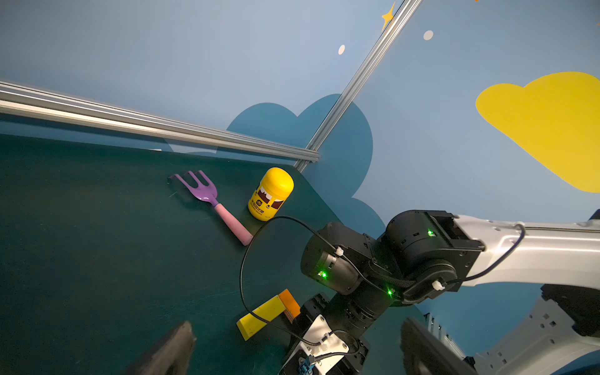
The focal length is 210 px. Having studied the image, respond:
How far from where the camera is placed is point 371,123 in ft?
2.347

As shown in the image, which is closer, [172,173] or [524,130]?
[172,173]

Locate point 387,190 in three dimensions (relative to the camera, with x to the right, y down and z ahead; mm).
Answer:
(305, -29, 703)

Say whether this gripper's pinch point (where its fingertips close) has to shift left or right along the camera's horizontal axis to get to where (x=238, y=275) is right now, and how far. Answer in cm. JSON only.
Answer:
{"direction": "left", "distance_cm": 10.3}

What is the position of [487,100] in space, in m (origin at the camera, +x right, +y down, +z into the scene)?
(0.502, -0.247, 0.554)

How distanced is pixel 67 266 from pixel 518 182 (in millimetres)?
889

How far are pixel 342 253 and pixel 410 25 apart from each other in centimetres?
75.1

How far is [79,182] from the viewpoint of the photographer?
0.320 m

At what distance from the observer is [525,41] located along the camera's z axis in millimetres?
508

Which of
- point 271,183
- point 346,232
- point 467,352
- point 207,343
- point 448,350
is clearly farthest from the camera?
point 467,352

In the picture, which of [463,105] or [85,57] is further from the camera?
[463,105]

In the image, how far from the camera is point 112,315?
9.53 inches

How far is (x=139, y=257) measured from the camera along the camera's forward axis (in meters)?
0.299

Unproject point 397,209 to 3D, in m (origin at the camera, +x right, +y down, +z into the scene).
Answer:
(0.331, 0.031, 0.691)

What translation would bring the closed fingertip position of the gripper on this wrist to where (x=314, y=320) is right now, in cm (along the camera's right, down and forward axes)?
(2.3, 9.8, 18.2)

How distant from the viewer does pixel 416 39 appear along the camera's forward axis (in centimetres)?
62.8

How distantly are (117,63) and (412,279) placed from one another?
0.514 metres

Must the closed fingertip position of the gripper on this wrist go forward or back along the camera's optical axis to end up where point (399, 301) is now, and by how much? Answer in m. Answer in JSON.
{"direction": "forward", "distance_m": 0.132}

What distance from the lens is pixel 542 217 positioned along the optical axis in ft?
1.683

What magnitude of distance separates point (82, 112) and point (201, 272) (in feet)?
0.936

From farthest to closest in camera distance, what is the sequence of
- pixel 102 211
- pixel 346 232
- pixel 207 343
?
1. pixel 102 211
2. pixel 207 343
3. pixel 346 232

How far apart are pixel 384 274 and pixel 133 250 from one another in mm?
334

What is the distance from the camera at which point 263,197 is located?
0.462 metres

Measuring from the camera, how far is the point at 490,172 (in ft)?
1.835

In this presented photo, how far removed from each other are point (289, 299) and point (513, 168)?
63.6 cm

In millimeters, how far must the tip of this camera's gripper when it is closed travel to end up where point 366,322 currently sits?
195

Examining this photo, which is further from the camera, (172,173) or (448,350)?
(172,173)
